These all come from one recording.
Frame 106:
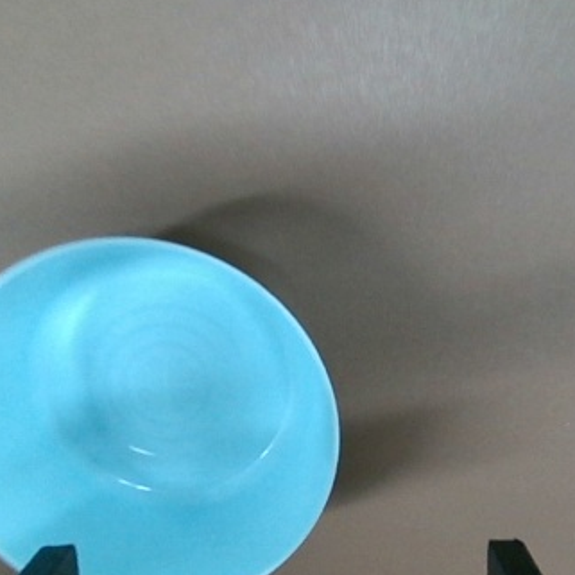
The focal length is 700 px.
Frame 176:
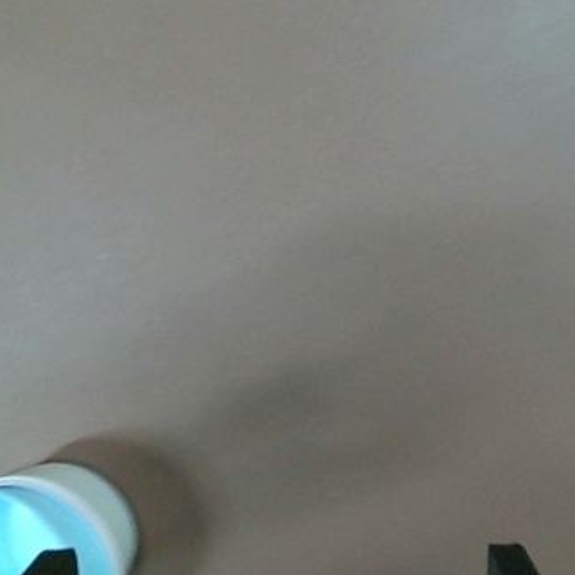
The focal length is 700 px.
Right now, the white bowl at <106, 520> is 12.3 inches from the gripper tips.
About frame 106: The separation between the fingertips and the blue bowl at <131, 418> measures 4.4 inches.
